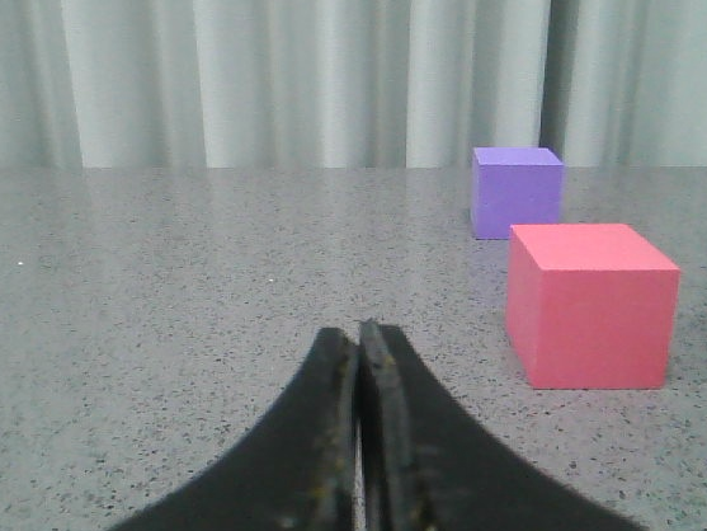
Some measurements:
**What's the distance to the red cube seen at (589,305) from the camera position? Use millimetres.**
280 millimetres

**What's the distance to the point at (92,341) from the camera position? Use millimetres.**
345 millimetres

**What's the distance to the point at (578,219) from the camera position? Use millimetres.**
520 millimetres

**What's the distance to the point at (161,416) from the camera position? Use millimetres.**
282 millimetres

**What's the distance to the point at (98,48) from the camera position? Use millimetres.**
671 millimetres

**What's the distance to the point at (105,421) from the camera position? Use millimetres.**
280 millimetres

